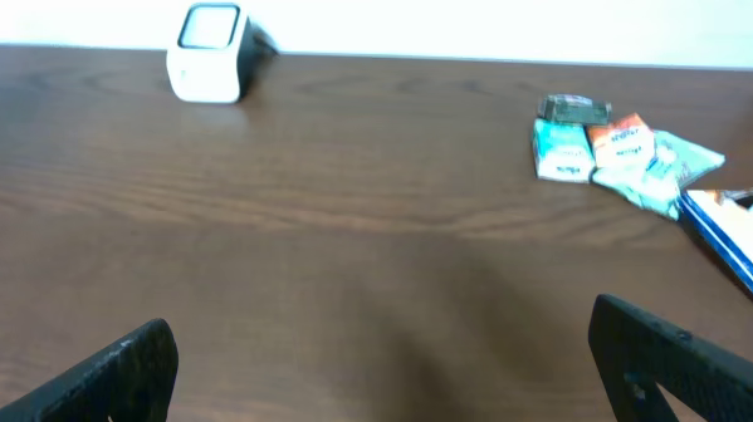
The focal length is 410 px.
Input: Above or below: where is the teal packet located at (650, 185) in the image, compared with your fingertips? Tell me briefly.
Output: In the image, the teal packet located at (650, 185) is above the fingertips.
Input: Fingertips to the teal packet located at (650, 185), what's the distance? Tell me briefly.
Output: The gap is 405 mm.
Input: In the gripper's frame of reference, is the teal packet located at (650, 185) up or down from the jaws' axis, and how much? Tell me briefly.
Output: The gripper should go 83 mm down.
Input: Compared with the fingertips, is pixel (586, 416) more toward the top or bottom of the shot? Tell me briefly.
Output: Pixel (586, 416) is nearer the bottom of the shot than the fingertips.
